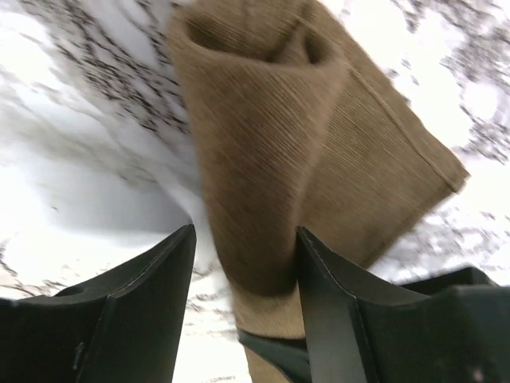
### The brown cloth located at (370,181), left or right of the fingertips, and how much?
Right 7.0 cm.

### The brown cloth: how far in front of the fingers, along the direction the hand points?
Approximately 3.6 cm.

